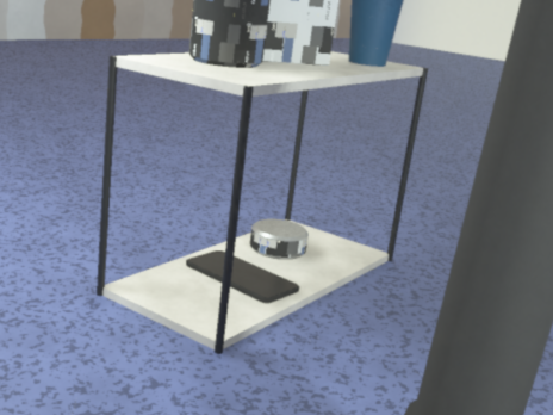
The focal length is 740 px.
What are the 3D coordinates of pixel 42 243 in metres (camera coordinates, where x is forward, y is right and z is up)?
(1.051, -0.337, -0.052)

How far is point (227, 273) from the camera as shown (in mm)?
792

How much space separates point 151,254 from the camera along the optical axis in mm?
1067

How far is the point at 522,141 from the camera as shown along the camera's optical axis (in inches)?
16.42

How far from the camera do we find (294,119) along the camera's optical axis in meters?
2.17

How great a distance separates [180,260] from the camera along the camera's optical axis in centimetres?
103.2

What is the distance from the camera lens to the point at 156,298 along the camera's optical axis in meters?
0.91

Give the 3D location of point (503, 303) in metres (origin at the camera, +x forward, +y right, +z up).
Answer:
(0.441, 0.130, -0.055)

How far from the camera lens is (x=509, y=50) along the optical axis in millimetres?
427

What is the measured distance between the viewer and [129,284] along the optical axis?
36.84 inches

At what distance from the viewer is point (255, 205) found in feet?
4.42
